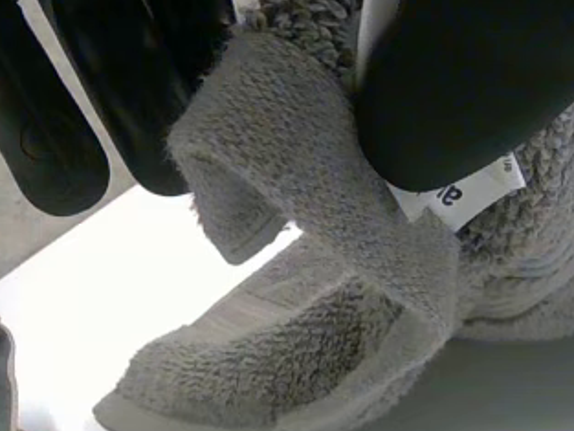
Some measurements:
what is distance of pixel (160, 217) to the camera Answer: 58.9 cm
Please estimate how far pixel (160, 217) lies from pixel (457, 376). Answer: 35.6 cm
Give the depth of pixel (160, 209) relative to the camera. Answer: 60.3 cm
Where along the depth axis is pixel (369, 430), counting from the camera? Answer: 28.0 cm
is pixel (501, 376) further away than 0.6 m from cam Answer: No
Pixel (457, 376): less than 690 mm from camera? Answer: Yes
